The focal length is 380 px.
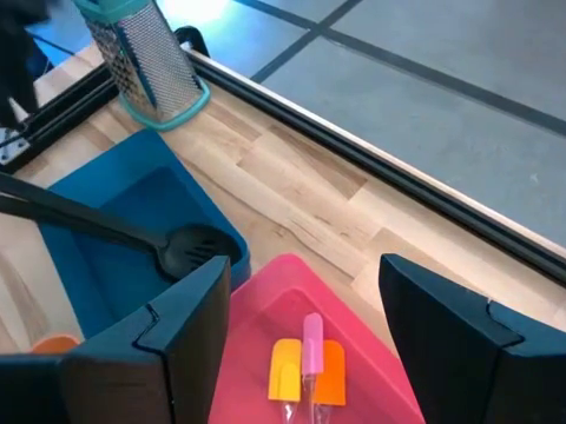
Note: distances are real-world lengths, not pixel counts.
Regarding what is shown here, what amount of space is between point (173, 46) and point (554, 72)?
5.911 feet

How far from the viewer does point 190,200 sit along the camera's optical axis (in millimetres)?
520

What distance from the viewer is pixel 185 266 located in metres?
0.438

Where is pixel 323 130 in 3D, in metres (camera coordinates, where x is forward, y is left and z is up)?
(0.540, -0.057, 0.115)

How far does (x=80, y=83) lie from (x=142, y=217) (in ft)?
1.085

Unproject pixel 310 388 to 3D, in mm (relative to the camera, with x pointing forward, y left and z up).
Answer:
(376, -27, -172)

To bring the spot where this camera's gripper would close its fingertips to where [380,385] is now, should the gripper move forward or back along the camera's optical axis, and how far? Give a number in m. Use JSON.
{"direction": "forward", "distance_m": 0.266}

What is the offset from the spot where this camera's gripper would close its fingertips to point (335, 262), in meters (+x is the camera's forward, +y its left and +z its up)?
(0.340, -0.052, -0.041)

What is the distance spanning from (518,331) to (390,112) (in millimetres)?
1741

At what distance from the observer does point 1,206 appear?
1.386 ft

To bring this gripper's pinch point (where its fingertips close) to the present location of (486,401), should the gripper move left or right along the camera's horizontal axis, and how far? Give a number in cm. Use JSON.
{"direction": "right", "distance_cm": 2.6}

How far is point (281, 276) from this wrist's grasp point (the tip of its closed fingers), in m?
0.302

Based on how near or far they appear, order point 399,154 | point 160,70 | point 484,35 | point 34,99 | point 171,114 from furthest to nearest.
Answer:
1. point 484,35
2. point 399,154
3. point 171,114
4. point 160,70
5. point 34,99

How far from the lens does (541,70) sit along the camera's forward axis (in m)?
1.696

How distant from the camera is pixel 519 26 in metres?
1.864

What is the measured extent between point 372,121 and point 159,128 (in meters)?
1.248

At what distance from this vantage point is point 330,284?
0.436 meters

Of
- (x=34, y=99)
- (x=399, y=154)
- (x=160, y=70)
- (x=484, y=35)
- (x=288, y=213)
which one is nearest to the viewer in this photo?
(x=34, y=99)

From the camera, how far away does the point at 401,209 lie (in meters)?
0.472

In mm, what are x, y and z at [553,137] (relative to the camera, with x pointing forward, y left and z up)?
(1498, -1056, 292)

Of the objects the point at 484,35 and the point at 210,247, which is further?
the point at 484,35

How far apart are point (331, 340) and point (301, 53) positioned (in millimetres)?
1873

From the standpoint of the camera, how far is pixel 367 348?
0.381 metres

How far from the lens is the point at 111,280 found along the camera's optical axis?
0.479 m

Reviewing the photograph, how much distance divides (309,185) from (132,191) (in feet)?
0.841
